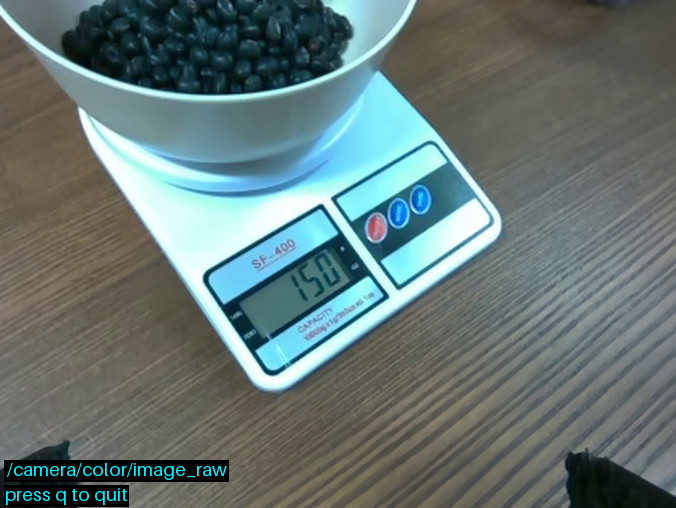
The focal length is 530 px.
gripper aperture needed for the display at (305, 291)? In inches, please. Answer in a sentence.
I'd estimate 0.8 inches.

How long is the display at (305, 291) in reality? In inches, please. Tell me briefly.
Approximately 2.0 inches.

